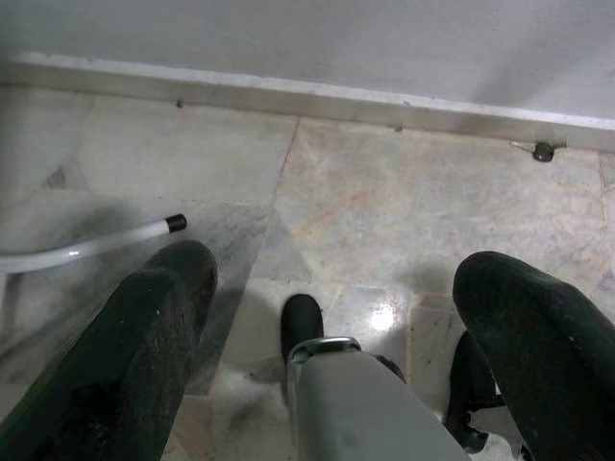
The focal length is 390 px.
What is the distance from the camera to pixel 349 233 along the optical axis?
0.669m

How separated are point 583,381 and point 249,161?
648 mm

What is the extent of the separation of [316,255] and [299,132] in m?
0.219

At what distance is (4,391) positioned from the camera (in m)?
0.597

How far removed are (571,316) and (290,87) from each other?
1.970 ft

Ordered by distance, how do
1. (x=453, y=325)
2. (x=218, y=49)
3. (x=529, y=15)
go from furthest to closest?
(x=453, y=325) → (x=218, y=49) → (x=529, y=15)

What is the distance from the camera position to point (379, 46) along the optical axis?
504 millimetres

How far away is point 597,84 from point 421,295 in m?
0.393

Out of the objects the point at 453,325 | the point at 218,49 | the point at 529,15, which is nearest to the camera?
the point at 529,15

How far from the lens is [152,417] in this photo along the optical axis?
66 mm

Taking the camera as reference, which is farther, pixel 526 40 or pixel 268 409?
pixel 268 409

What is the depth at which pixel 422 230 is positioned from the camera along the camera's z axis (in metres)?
0.678

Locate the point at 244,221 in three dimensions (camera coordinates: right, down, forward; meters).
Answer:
(-0.117, -0.015, 0.659)

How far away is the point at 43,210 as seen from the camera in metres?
0.642

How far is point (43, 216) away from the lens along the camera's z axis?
0.641m

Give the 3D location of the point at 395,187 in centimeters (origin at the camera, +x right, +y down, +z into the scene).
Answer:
(14.1, -7.4, 68.5)

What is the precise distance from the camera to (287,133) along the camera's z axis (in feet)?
2.249

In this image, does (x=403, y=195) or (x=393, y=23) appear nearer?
(x=393, y=23)

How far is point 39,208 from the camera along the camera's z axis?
2.108ft

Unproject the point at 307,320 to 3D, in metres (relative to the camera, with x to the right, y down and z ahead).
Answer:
(-0.012, 0.143, 0.623)

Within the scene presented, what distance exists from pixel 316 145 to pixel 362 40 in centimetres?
22.0

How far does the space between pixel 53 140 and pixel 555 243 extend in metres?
0.887

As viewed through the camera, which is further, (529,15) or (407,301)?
(407,301)
